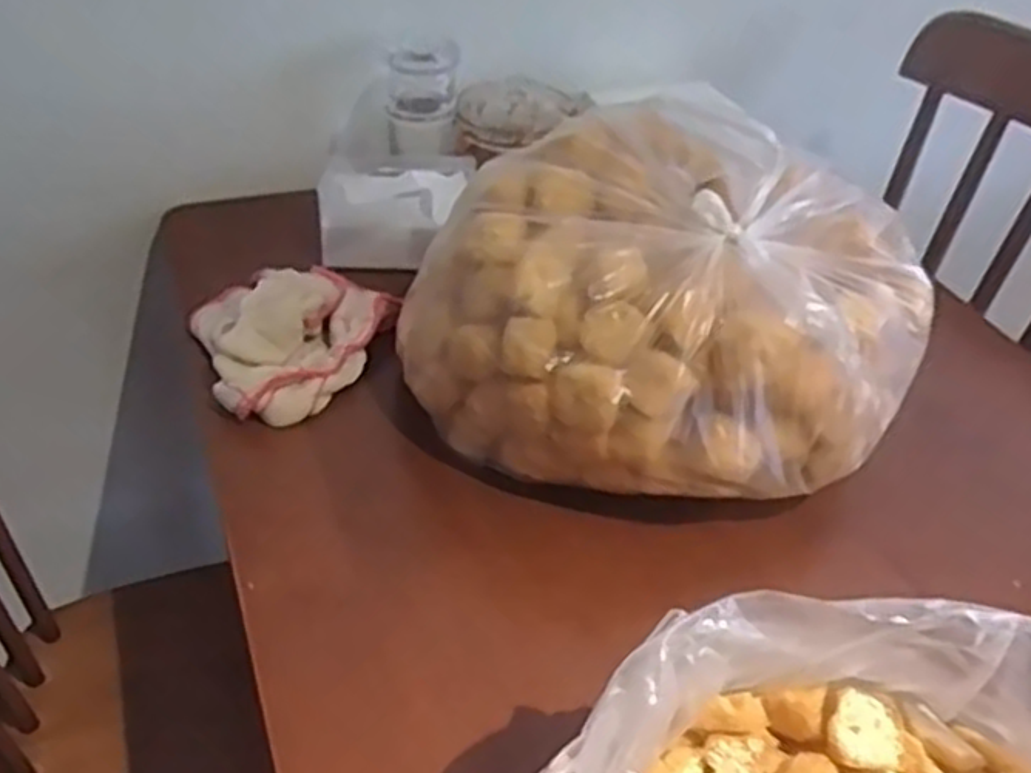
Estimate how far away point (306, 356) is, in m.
0.643
